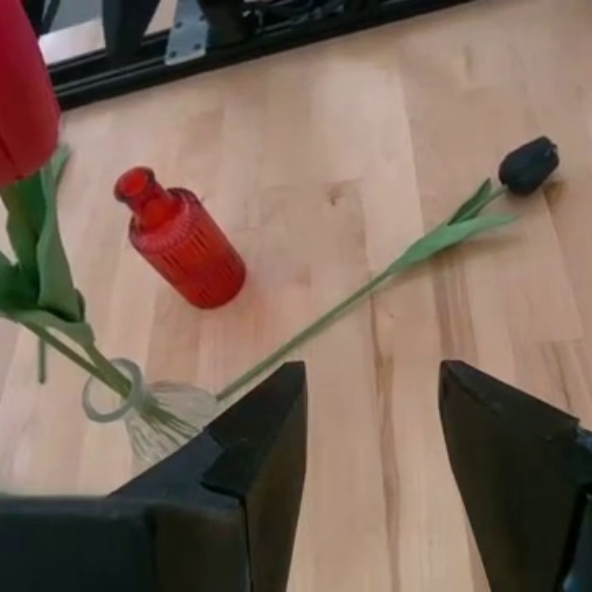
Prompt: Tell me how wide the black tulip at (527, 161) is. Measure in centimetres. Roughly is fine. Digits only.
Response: 3

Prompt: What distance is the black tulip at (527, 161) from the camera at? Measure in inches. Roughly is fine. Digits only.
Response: 15

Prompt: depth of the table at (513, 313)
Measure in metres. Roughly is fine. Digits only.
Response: 0.37

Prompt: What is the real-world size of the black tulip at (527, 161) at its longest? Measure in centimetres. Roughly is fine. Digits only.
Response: 4

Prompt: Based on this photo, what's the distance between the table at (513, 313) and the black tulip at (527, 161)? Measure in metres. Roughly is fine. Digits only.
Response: 0.11

